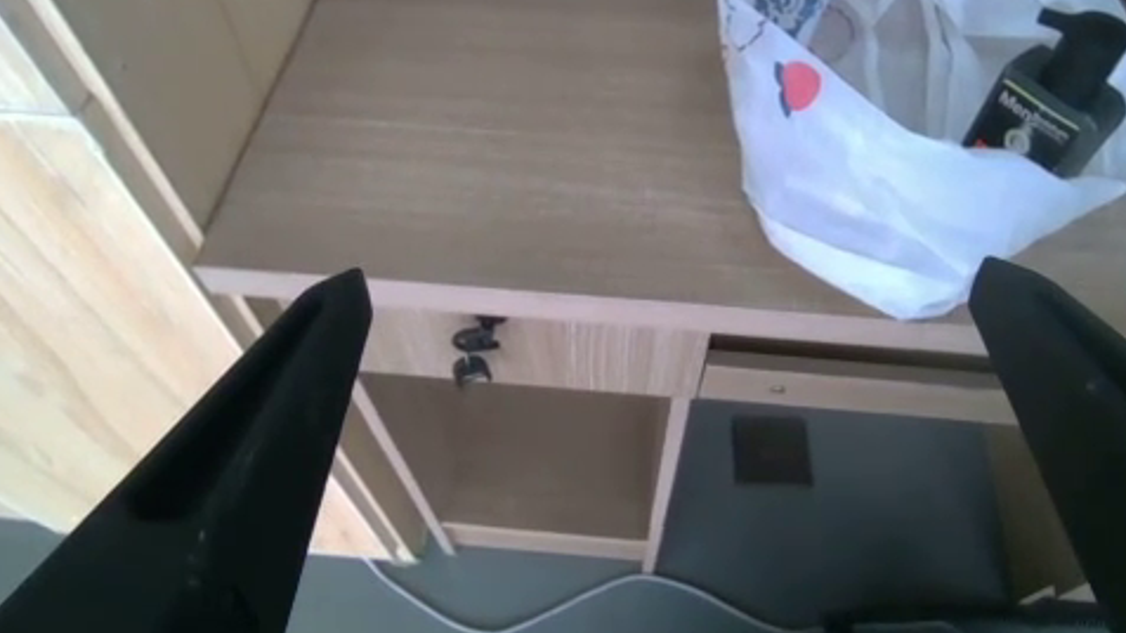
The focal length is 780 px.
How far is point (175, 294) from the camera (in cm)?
49.5
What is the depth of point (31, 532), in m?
1.135
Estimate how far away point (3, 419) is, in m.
0.707
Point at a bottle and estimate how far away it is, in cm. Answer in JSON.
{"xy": [1054, 109], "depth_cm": 41.8}
